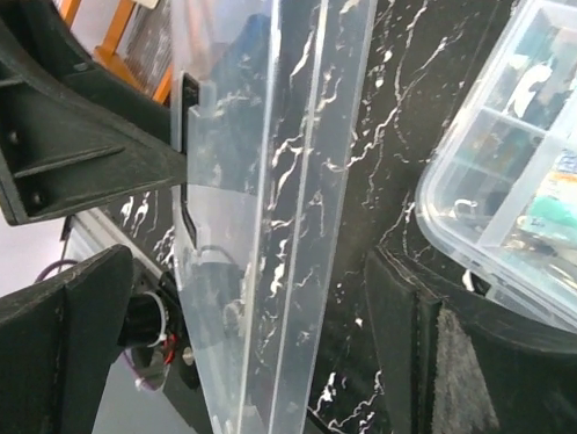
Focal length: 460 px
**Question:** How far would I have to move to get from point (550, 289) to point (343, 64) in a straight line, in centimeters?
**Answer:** around 12.7 cm

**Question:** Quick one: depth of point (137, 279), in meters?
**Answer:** around 0.589 m

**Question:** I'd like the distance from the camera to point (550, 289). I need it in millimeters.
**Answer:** around 179 mm

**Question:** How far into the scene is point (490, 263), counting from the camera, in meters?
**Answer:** around 0.193 m

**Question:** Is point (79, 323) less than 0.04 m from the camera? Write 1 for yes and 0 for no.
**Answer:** 0

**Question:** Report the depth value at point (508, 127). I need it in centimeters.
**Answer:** around 18.4 cm

